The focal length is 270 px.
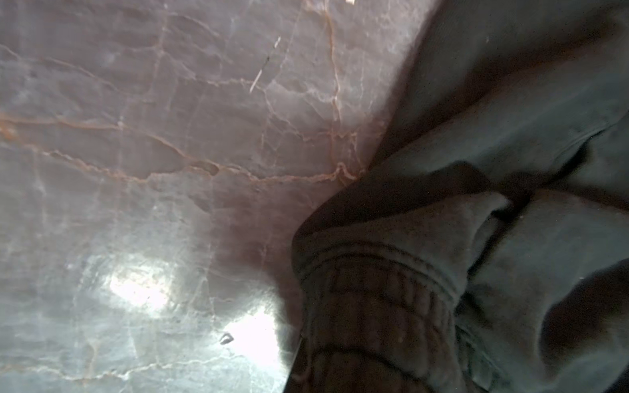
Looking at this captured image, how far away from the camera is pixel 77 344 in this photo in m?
0.109

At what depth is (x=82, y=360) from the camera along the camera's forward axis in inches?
4.32

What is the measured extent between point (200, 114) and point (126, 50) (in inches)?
1.25

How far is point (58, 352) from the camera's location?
0.352 ft

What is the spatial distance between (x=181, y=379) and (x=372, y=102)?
0.146m

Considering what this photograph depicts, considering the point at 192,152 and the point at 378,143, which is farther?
the point at 378,143

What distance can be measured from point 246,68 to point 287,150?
0.036 meters

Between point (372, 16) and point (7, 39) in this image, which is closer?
point (7, 39)

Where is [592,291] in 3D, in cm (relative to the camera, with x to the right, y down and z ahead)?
(17.4, 5.6, 16.3)

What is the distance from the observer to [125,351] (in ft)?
0.372

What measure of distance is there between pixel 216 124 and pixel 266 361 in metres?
0.105

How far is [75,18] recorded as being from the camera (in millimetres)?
97

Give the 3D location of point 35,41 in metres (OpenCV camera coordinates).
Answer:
(-0.095, -0.050, 0.095)

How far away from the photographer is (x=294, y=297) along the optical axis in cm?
13.0

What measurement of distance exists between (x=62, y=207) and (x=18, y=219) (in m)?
0.014

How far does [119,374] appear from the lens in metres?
0.114

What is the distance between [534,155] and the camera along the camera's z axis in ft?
0.492

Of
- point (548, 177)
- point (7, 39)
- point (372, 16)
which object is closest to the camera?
point (7, 39)

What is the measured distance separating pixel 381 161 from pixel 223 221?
7.7cm

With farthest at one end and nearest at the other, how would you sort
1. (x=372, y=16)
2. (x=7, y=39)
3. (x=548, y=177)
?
(x=548, y=177), (x=372, y=16), (x=7, y=39)

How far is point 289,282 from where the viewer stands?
12.9 cm

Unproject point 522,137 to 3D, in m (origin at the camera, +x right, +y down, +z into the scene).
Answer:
(0.113, -0.030, 0.143)

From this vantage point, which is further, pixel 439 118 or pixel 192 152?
pixel 439 118
